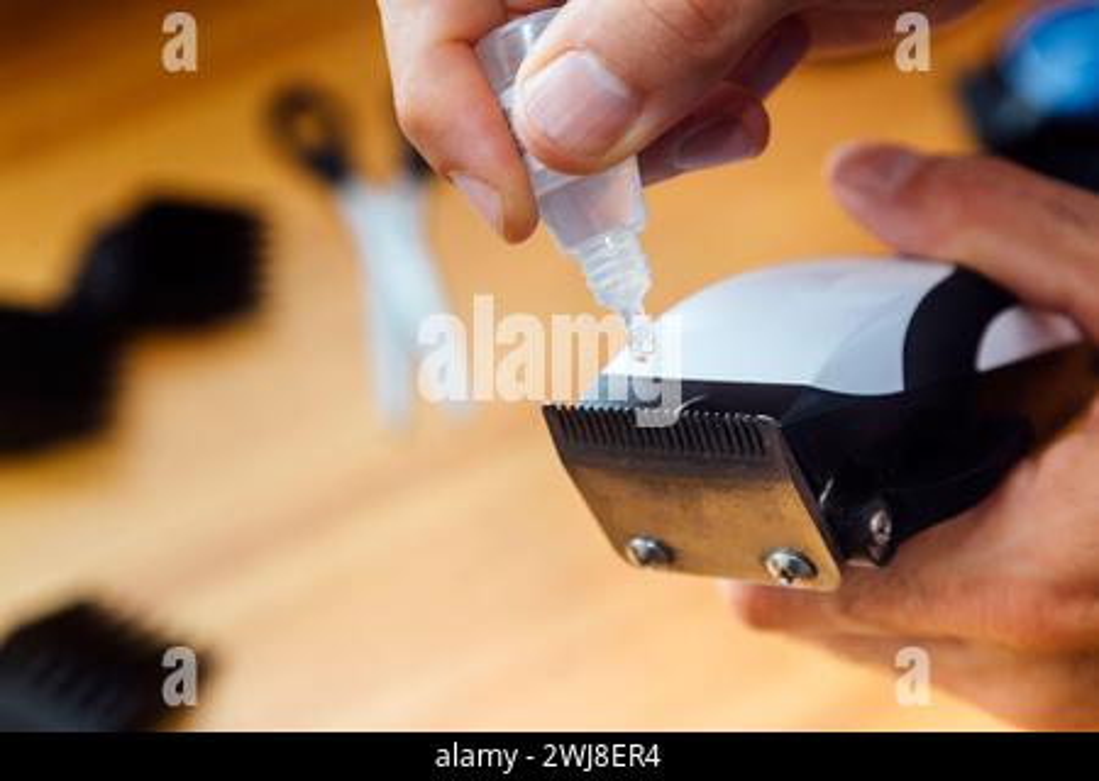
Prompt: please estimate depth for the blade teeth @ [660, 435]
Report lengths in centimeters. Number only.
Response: 45.6

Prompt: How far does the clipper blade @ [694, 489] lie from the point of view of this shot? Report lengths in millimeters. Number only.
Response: 458

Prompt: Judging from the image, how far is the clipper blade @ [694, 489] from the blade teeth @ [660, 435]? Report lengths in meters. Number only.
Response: 0.012

